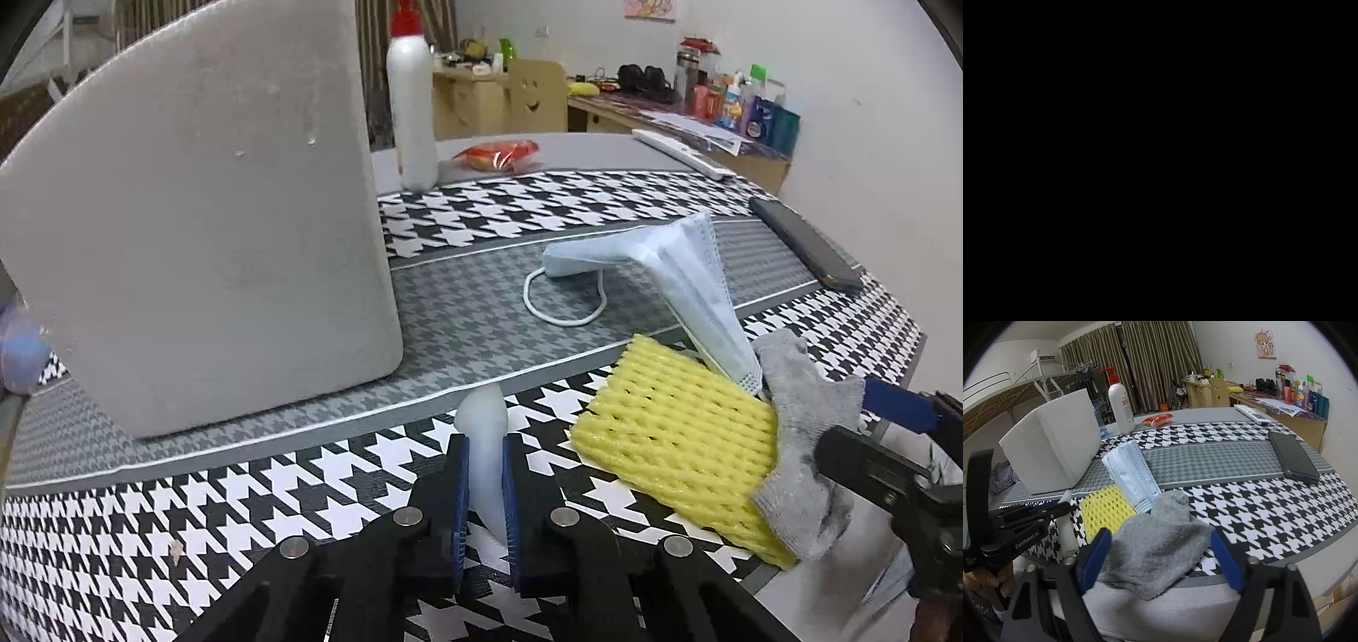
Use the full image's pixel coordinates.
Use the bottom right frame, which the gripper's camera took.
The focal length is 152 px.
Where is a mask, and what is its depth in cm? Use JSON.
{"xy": [1131, 471], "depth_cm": 16.7}
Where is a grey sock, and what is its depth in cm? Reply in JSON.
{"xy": [1158, 543], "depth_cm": 10.7}
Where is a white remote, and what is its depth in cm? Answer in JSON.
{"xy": [1252, 414], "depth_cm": 34.2}
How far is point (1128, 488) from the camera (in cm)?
16.4
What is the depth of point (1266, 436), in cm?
27.1
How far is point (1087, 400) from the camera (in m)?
0.278
